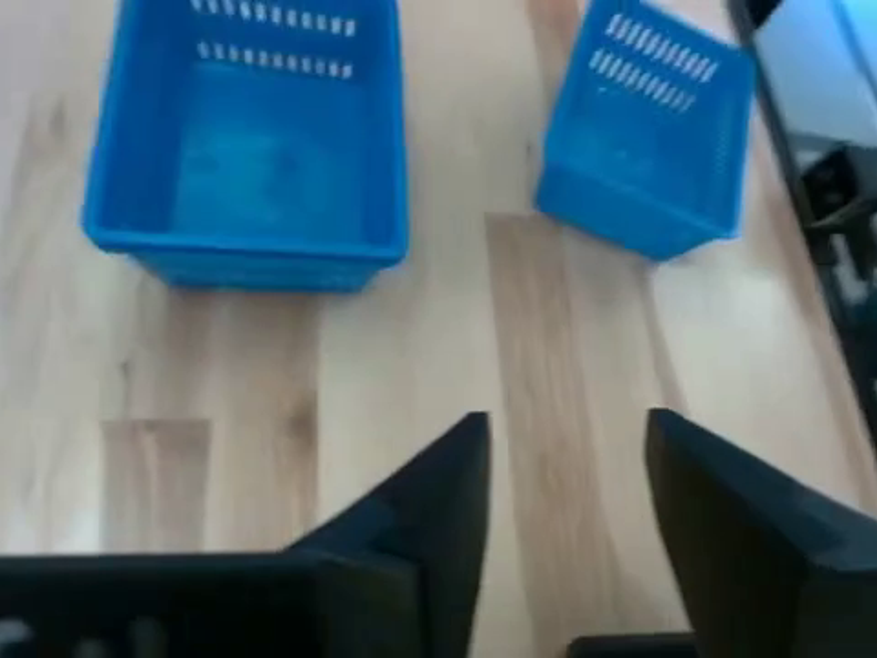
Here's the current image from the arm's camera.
Q1. Please find the distance between the basket seen at (245, 191) and the gripper's fingertips. Report lengths in inches. No need to be exact.
A1. 10 inches

